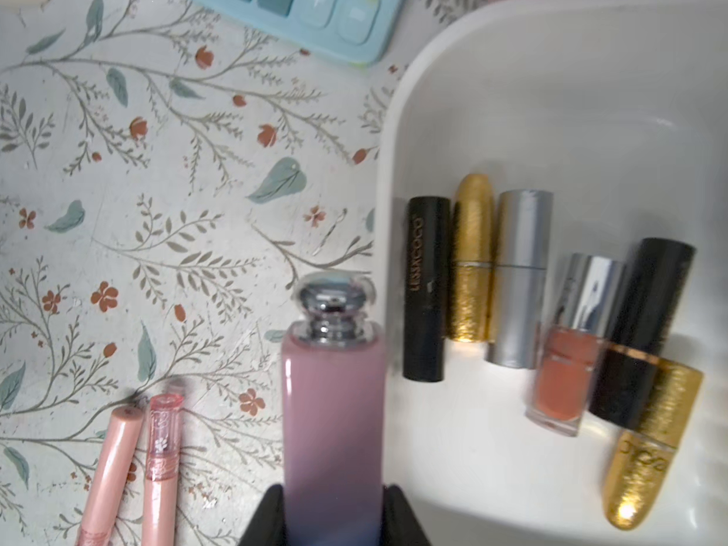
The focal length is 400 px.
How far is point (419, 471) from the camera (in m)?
0.204
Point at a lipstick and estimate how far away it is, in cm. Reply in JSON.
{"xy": [334, 403], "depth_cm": 7.4}
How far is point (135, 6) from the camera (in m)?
0.224
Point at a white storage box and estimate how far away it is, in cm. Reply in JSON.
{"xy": [707, 121], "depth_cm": 17.0}
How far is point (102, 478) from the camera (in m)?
0.219
